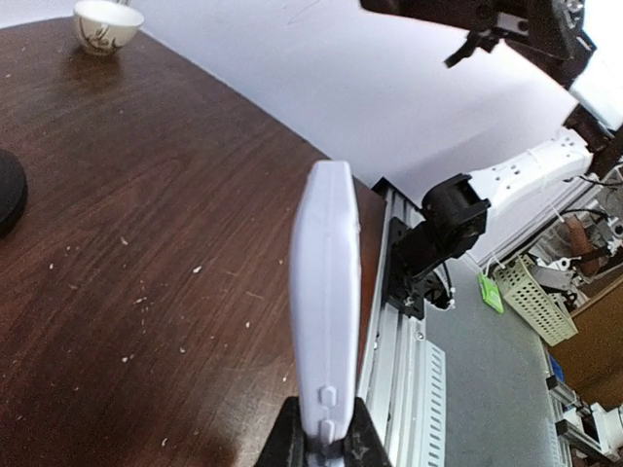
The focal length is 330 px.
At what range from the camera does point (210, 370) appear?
0.221 m

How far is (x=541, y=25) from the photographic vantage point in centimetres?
10.0

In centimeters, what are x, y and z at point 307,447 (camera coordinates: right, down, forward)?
(-0.3, 4.8, 6.7)

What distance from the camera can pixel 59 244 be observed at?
0.200 meters

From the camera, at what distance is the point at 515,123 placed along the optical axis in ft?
1.672

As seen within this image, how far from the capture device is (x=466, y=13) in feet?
0.413

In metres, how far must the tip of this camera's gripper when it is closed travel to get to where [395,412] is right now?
0.242

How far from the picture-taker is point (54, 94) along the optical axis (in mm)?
273

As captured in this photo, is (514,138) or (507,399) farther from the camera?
(514,138)

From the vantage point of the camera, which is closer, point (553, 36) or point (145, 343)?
point (553, 36)

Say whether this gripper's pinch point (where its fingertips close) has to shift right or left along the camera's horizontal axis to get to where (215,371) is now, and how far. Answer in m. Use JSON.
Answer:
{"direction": "left", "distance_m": 0.078}

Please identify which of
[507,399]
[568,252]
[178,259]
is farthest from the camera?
[568,252]

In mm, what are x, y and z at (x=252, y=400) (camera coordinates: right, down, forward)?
(-51, 118, 225)

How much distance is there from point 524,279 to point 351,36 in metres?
0.593

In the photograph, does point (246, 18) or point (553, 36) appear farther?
point (246, 18)

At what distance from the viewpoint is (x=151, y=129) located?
0.341 m

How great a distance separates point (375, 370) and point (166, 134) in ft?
1.172

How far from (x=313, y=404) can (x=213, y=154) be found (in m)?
0.375

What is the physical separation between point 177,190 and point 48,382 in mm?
221

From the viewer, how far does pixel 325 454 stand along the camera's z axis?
0.209 ft

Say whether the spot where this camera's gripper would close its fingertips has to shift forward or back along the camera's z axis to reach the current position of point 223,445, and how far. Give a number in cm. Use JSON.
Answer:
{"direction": "forward", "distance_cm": 9.6}

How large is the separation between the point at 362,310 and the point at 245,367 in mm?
166

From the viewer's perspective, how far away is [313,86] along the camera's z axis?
55.9cm

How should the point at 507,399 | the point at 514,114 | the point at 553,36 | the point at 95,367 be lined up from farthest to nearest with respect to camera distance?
the point at 514,114, the point at 507,399, the point at 95,367, the point at 553,36

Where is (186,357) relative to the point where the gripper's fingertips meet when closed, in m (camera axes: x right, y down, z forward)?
(-0.098, 0.030, 0.123)

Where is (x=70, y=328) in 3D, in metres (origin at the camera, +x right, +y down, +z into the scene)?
(-0.169, 0.057, 0.173)

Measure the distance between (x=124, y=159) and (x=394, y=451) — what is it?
0.393m
